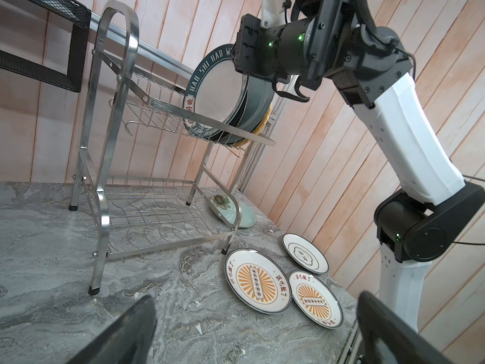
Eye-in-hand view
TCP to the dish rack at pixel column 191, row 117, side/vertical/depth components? left 9.3 cm, then up 3.8 cm, then forward 25.9 cm
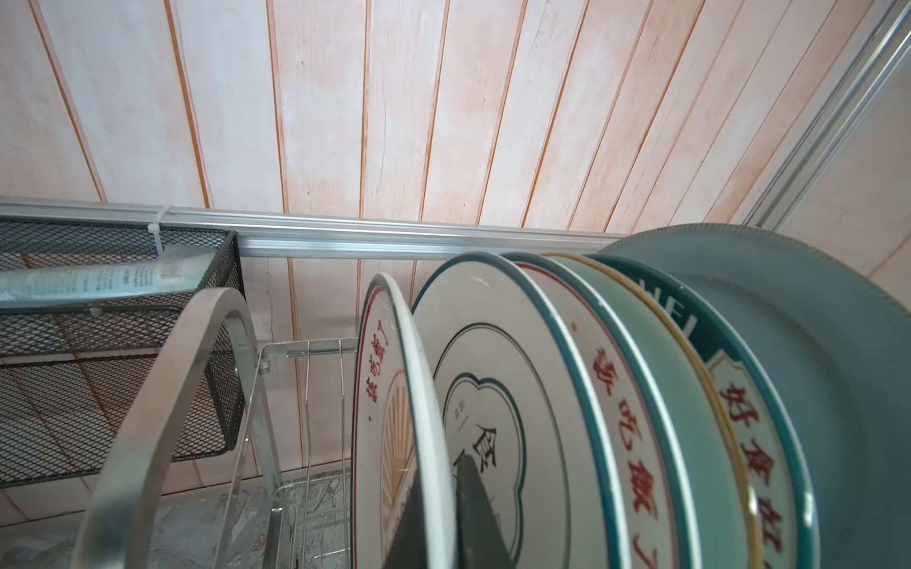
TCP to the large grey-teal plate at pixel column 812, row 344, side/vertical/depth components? right 17.1 cm, then up 0.2 cm, then forward 5.8 cm
